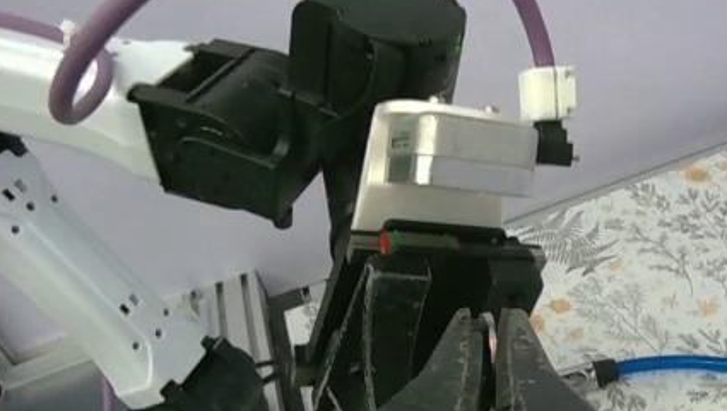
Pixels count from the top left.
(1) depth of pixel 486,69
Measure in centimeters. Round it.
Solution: 86 centimeters
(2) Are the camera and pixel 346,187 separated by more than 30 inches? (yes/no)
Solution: no
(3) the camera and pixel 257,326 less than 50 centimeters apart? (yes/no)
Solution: no
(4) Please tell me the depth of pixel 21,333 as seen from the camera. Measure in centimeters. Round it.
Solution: 91 centimeters
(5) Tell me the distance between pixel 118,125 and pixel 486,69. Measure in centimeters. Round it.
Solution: 55 centimeters
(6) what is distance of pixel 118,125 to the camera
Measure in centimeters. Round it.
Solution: 39 centimeters
